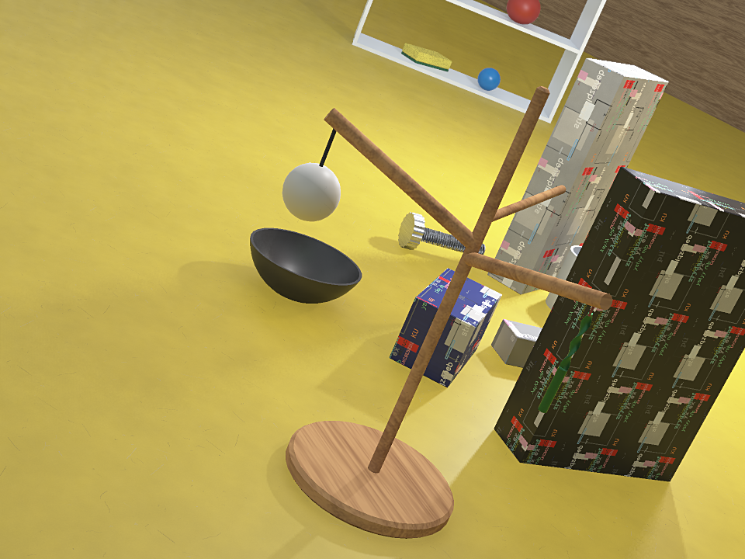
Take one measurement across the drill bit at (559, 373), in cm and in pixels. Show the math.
Actual size ≈ 7.3 cm
Endpoints: (541, 411), (588, 316)
Size in pixels = sqrt((588 - 541)^2 + (411 - 316)^2) = 106 px
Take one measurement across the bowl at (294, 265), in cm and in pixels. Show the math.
Actual size ≈ 11.2 cm
Endpoints: (251, 249), (352, 287)
Size in pixels = sqrt((352 - 251)^2 + (287 - 249)^2) = 108 px
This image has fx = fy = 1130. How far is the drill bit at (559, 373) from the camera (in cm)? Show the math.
Depth = focal length * actual size / size in pixels = 1130 * 7.3 / 106 = 77.8 cm
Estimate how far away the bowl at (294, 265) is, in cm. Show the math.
Depth = focal length * actual size / size in pixels = 1130 * 11.2 / 108 = 117.2 cm
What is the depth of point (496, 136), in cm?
241.4
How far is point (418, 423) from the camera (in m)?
1.044
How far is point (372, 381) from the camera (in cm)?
108.7
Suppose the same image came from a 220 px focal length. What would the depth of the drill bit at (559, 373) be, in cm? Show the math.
Depth = focal length * actual size / size in pixels = 220 * 7.3 / 106 = 15.2 cm
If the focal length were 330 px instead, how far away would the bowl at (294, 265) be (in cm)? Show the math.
Depth = focal length * actual size / size in pixels = 330 * 11.2 / 108 = 34.2 cm
